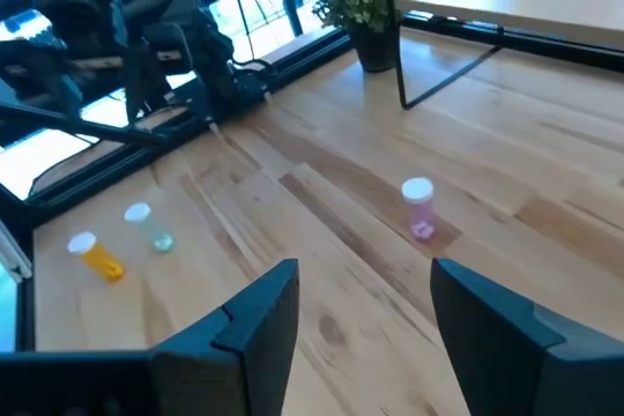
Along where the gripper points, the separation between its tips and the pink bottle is 9 inches.
